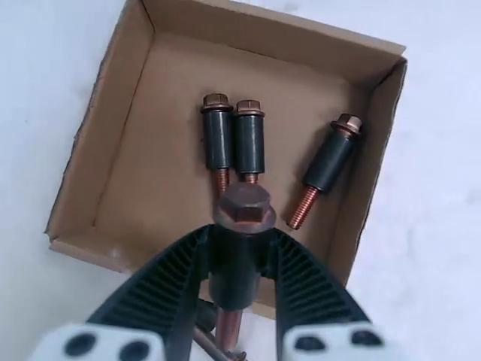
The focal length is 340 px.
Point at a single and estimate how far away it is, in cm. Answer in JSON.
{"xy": [331, 161], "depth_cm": 20.0}
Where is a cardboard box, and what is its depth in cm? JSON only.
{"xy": [289, 38], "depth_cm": 19.7}
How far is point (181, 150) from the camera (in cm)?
22.0
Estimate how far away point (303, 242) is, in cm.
21.2
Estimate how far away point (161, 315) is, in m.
0.084
